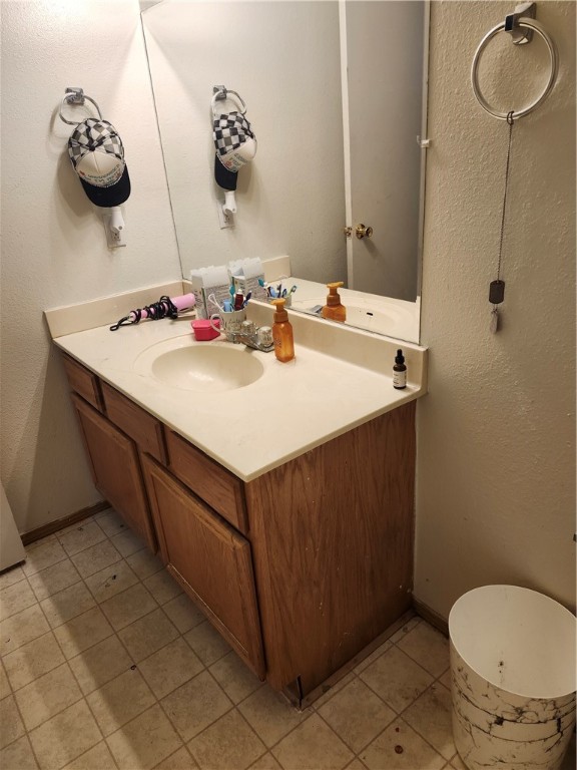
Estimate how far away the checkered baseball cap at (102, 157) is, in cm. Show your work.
Edges: (88, 117), (111, 208)
Actual size ≈ 32.0 cm
Apparent size = sqrt((111 - 88)^2 + (208 - 117)^2) = 94 px
Focal length ≈ 510 px
Depth = focal length * actual size / apparent size = 510 * 32.0 / 94 = 173.6 cm
